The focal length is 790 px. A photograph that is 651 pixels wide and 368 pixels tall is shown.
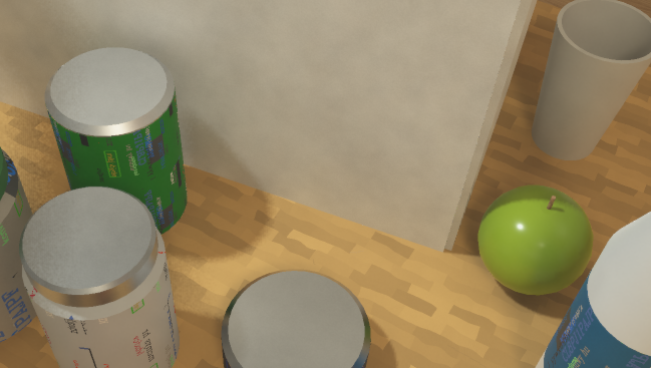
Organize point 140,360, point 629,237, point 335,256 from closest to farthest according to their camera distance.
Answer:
point 629,237 < point 140,360 < point 335,256

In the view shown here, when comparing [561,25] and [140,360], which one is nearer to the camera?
[140,360]

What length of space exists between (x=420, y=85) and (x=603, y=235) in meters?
0.200

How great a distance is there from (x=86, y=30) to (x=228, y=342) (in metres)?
0.218

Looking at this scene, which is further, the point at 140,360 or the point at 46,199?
the point at 46,199

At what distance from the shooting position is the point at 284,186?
0.538 m

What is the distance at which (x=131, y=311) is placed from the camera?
0.379 metres

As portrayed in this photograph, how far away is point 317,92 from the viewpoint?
1.518ft

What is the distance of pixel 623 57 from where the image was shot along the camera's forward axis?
1.835 ft

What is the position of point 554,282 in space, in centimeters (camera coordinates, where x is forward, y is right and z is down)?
(47.3, 13.6, 5.9)

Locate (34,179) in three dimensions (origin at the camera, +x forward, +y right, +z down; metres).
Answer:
(0.544, -0.203, -0.003)

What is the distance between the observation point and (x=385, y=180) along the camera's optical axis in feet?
1.628

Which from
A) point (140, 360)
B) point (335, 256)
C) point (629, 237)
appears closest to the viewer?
point (629, 237)

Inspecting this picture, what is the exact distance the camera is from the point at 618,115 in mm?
622

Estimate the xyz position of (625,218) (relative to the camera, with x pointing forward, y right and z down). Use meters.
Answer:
(0.555, 0.209, 0.024)

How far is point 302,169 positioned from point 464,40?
0.523ft

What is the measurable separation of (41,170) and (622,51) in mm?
416

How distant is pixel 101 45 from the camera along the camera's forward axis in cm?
50.3

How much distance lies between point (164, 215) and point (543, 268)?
0.236 metres

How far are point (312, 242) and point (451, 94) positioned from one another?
0.497 feet

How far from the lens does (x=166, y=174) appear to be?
1.577 ft

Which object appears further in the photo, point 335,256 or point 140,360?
point 335,256

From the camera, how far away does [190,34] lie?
467mm
